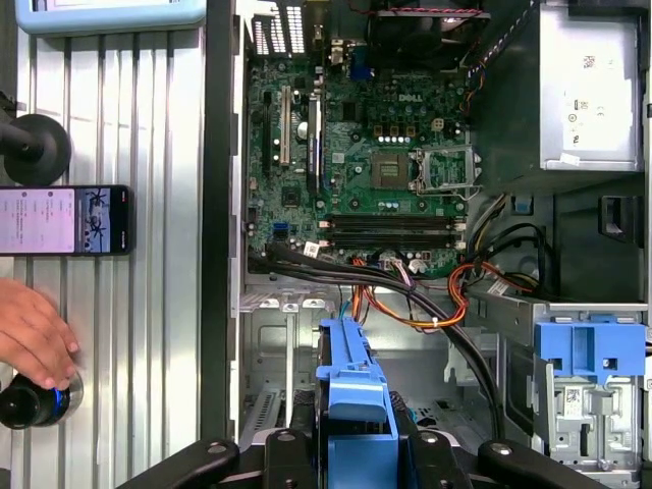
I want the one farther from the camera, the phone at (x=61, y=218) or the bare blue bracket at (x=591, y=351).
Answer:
phone
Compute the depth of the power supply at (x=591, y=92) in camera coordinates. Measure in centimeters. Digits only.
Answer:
31.3
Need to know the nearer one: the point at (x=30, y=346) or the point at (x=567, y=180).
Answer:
point at (x=567, y=180)
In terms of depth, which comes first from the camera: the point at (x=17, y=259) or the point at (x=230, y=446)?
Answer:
point at (x=230, y=446)
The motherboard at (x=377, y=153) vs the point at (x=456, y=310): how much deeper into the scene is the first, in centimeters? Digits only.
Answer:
6.7
